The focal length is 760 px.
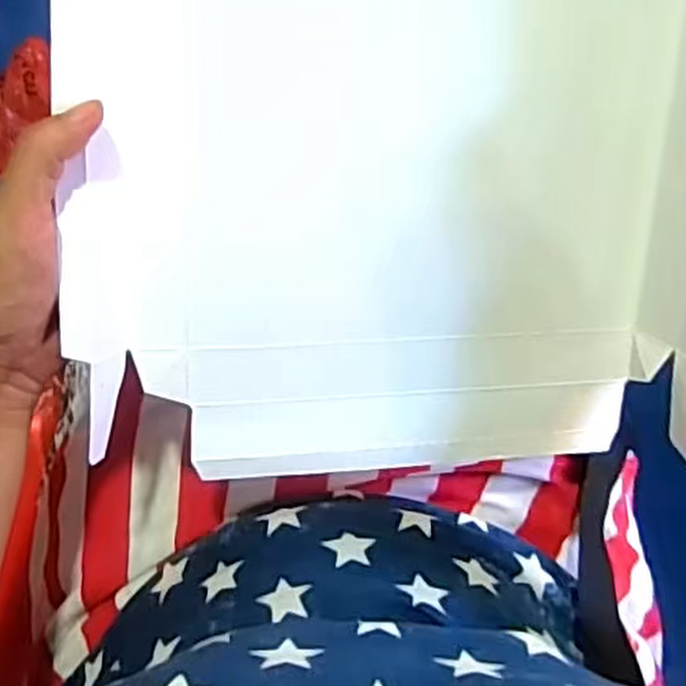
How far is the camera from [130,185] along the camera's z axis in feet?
1.051

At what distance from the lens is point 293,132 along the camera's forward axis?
1.147ft

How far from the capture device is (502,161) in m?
0.367

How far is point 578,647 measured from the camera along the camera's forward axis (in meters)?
0.456

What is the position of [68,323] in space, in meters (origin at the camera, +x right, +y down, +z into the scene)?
(-0.117, -0.010, 0.318)

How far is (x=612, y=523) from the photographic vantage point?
0.527 meters

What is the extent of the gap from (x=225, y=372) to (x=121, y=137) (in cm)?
12.4

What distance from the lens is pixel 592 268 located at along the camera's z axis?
1.310 feet

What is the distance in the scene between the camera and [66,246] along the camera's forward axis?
1.006 ft

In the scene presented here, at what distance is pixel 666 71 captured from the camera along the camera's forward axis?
0.372 metres

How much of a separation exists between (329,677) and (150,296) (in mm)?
168

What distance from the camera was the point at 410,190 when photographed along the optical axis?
1.202ft

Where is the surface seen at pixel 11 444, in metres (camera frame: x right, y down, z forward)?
(-0.148, 0.042, 0.338)

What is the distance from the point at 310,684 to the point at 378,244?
0.185 m

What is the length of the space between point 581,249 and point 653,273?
0.041 metres

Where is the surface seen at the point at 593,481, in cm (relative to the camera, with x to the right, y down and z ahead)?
(15.1, 7.8, 51.2)

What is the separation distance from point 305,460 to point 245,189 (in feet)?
0.459
